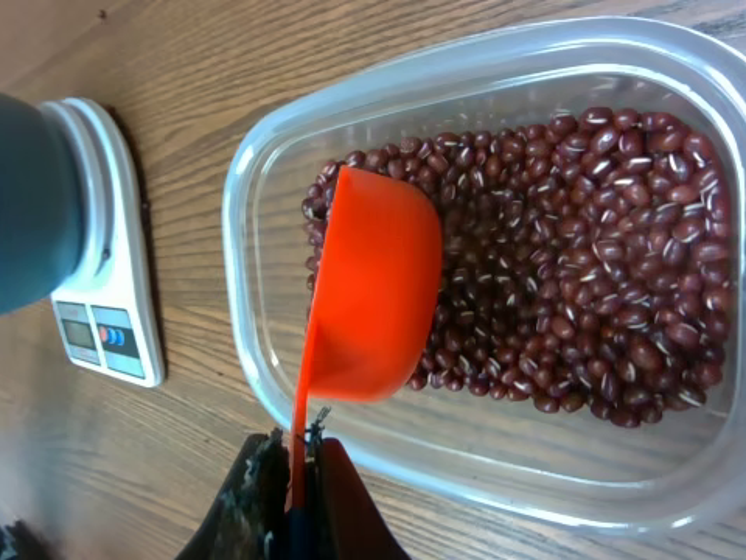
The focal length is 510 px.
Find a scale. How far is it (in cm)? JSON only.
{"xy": [101, 301], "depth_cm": 38.6}
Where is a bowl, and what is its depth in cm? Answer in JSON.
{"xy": [564, 469], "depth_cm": 18.6}
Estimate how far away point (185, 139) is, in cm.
32.1
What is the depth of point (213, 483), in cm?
35.6
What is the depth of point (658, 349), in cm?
13.3
